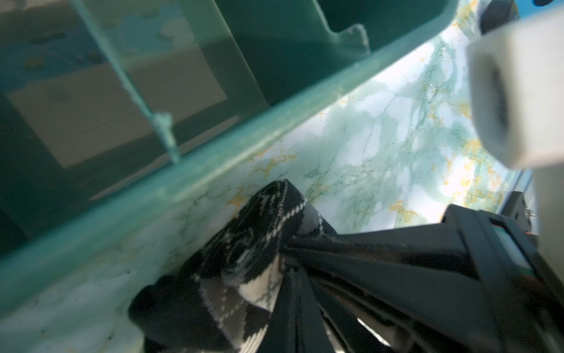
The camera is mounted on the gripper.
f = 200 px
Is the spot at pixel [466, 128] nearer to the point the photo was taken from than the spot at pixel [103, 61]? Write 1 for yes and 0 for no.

0

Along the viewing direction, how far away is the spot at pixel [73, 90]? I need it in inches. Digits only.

3.4

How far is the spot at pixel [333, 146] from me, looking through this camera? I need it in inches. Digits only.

5.9

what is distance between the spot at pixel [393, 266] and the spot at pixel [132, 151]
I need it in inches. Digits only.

4.9

